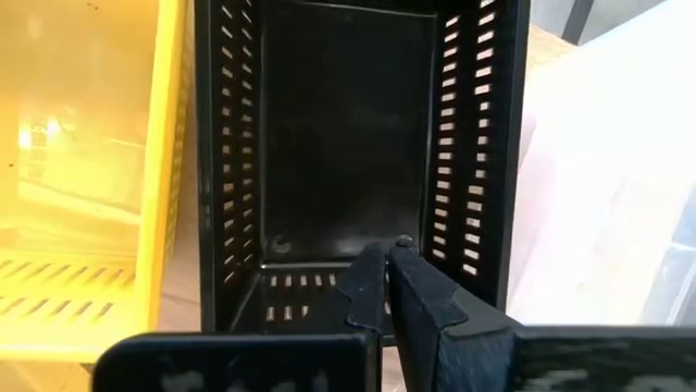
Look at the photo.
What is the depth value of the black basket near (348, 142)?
around 17.6 centimetres
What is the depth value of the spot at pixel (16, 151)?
around 15.4 centimetres
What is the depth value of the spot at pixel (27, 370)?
around 25.9 centimetres
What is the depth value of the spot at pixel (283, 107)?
around 16.9 centimetres
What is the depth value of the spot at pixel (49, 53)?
around 14.9 centimetres
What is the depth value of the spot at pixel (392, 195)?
around 18.4 centimetres
